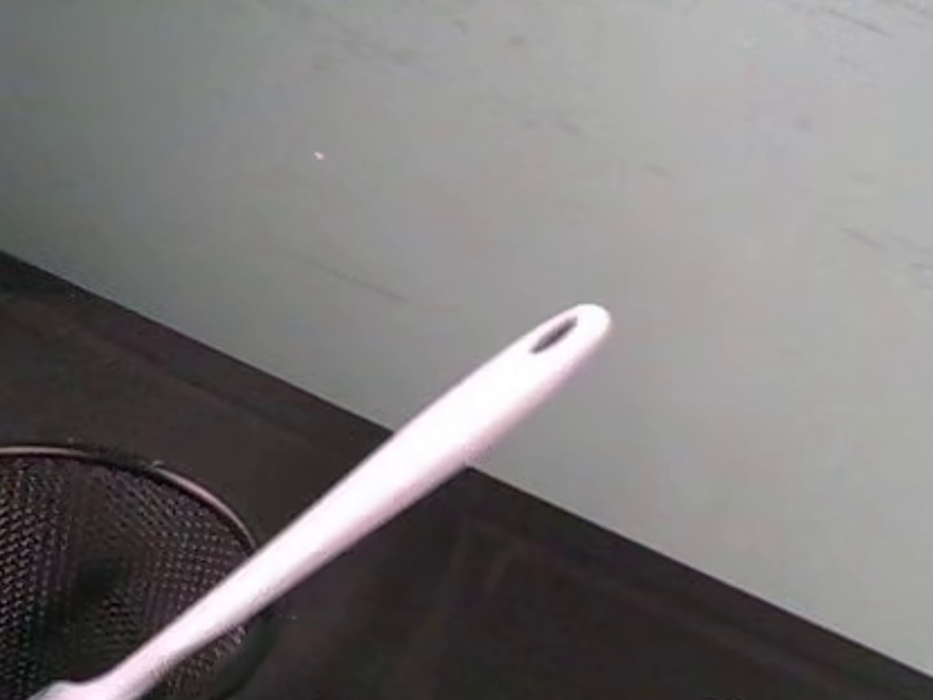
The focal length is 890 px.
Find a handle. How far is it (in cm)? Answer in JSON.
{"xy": [477, 413], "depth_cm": 17.0}
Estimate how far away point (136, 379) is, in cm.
43.3
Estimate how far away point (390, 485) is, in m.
0.172
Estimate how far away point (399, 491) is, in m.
0.171
